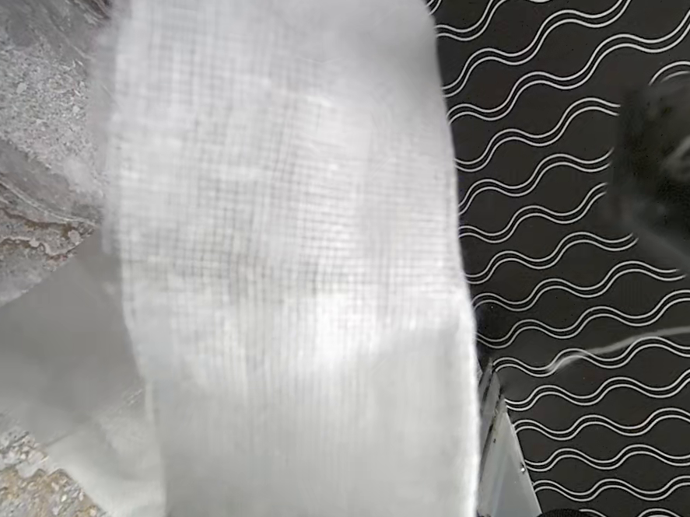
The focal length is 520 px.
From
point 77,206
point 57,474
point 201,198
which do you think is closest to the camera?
point 201,198

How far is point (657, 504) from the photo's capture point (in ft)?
1.920

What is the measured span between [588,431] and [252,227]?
25.29 inches

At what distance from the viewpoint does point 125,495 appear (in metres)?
0.206

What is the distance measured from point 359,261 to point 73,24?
0.230 m

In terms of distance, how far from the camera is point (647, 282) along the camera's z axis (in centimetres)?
53.2

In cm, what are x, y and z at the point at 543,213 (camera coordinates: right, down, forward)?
(21.6, -4.6, 56.3)

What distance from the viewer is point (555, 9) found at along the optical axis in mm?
508

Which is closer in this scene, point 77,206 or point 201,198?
point 201,198

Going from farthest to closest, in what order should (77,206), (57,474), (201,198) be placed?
(77,206) → (57,474) → (201,198)

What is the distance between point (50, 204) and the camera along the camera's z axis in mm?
211

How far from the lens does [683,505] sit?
22.48 inches

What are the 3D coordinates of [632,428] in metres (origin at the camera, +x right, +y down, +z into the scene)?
(0.326, 0.181, 0.578)

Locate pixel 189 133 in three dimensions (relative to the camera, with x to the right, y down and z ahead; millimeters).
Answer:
(-19, -15, 67)

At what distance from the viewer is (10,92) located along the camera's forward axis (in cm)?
20.8

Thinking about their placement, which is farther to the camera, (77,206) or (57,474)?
(77,206)

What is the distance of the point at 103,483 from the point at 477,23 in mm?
516

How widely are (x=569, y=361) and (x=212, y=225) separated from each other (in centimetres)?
60.3

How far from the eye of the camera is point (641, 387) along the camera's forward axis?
1.838 ft

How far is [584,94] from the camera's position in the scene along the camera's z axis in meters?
0.515

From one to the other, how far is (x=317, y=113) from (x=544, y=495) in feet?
2.308

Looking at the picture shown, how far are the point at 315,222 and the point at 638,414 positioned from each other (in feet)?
2.046
